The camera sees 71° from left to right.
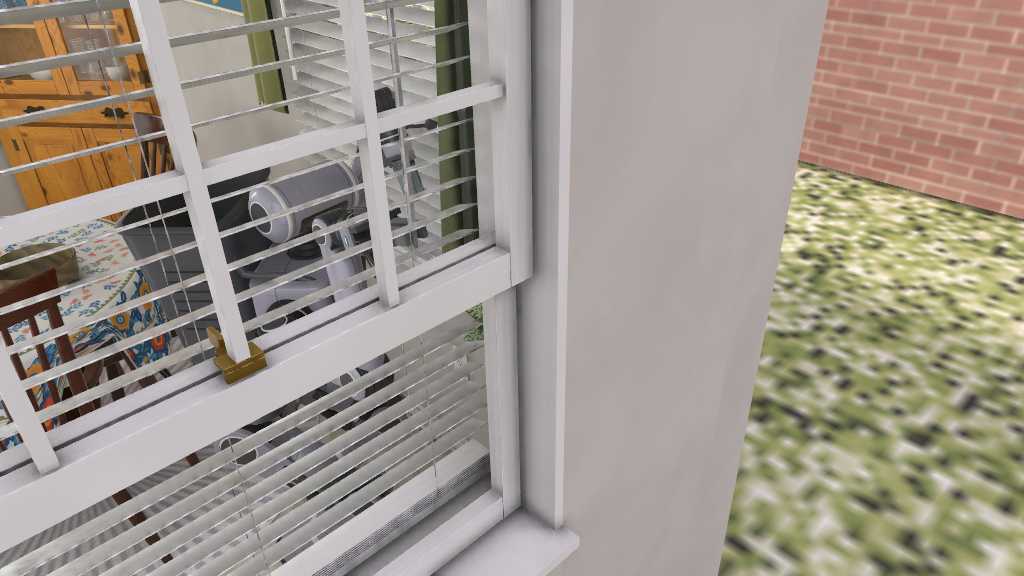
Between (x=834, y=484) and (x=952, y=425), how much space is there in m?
0.604

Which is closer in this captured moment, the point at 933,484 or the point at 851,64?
the point at 933,484

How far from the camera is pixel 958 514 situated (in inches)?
90.61

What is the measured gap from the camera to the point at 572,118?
2.912 ft

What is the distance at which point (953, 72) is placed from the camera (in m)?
4.006

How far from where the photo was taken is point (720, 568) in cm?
214.9

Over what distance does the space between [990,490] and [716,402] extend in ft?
4.795

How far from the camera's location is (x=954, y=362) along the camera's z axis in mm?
2971

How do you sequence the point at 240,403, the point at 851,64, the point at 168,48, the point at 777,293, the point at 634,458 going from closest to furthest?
the point at 168,48, the point at 240,403, the point at 634,458, the point at 777,293, the point at 851,64

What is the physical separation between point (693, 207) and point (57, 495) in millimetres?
940

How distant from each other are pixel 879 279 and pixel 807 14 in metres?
2.703

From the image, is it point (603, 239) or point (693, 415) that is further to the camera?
point (693, 415)

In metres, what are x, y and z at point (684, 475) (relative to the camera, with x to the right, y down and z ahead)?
(0.380, 0.413, 1.589)

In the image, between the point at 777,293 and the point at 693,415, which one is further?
the point at 777,293

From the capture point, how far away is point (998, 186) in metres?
4.057

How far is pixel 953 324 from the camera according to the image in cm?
320.4

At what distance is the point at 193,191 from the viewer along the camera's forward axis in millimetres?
639

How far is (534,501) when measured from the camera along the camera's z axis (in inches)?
49.67

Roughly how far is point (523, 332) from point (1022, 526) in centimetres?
207.4

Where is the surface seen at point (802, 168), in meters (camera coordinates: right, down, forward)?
(1.924, -0.791, 4.780)

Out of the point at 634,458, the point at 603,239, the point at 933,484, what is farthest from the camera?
the point at 933,484

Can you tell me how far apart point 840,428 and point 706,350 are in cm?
152.5

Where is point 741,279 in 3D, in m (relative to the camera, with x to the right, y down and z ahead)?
(0.452, -0.017, 1.423)
